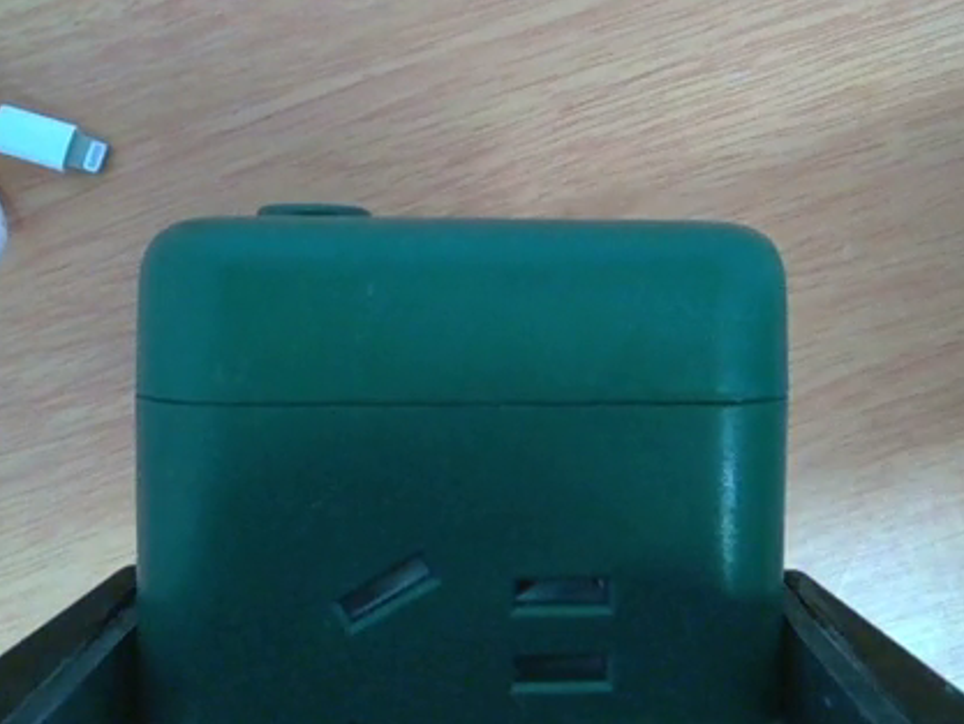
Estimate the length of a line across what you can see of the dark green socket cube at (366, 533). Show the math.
True size ≈ 5.2 cm
Opposite edges: (139, 533), (780, 533)
Apparent size = 780 − 139 = 641 px
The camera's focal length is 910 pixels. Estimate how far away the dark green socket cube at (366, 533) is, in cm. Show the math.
Depth = focal length × true size ÷ apparent size = 910 × 5.2 ÷ 641 = 7.4 cm
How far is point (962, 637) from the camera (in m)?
0.171
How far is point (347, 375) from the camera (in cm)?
7.1
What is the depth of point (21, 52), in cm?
17.7
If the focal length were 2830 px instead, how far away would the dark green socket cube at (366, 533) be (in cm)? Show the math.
Depth = focal length × true size ÷ apparent size = 2830 × 5.2 ÷ 641 = 23.0 cm
